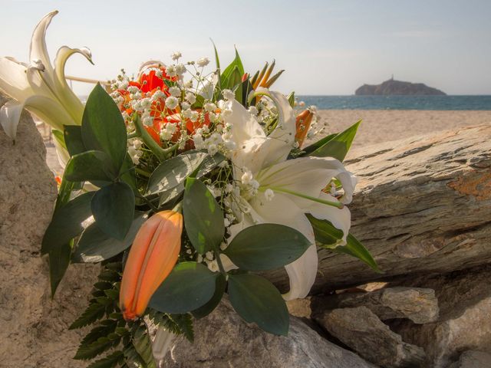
Operator: Which one is physically bigger: the white lily at pixel (x=286, y=185), or the green leaf at pixel (x=104, y=127)? Format: JSON
Robot: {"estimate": "white lily"}
Operator: What's the end-to-end length of the orange lily bud at pixel (x=149, y=261)? Answer in cm. Format: JSON
Robot: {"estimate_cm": 9.3}
Operator: Can u tell how long the gray rock at pixel (x=386, y=303) is
Answer in cm. Format: JSON
Robot: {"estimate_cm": 15.1}
Operator: I need the width of the white lily petal at pixel (x=302, y=225). Answer in cm. Format: JSON
Robot: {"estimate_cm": 4.1}
